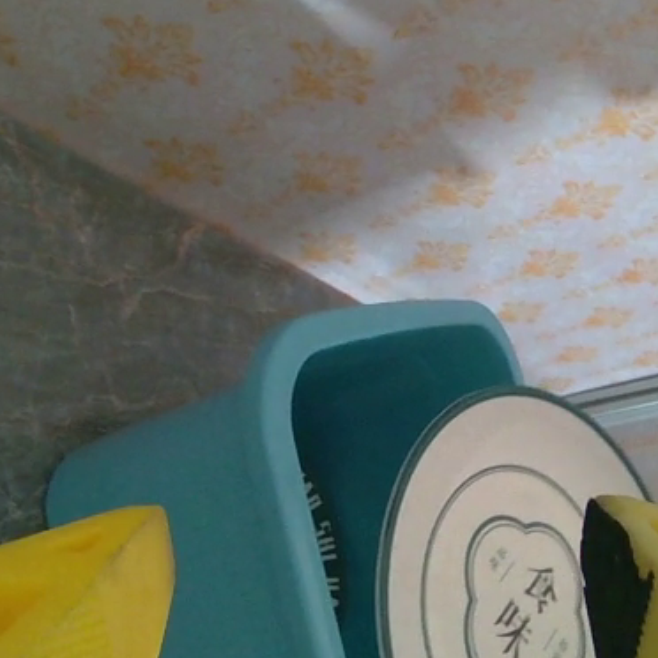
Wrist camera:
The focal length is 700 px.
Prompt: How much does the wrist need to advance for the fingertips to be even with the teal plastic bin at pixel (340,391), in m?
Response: 0.30 m

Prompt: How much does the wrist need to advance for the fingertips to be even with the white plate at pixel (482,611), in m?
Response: 0.10 m

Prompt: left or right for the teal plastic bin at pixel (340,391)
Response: left

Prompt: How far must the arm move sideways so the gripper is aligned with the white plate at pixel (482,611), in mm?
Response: right by 36 mm

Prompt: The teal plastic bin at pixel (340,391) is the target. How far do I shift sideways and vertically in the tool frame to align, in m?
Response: left by 0.03 m and down by 0.19 m

